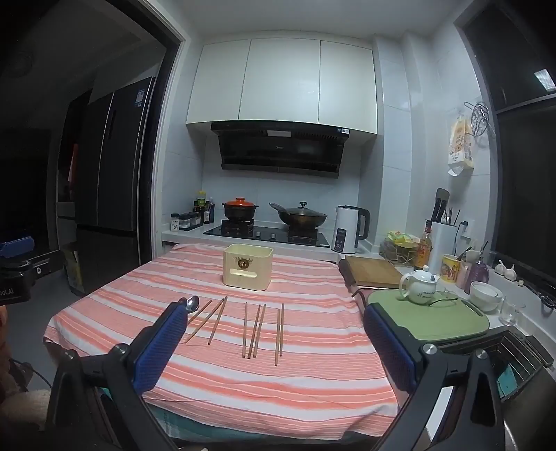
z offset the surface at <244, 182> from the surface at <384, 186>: 58.0 cm
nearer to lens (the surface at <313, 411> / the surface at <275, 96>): the surface at <313, 411>
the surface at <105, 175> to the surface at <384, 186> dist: 180.8 cm
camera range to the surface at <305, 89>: 108.9 cm
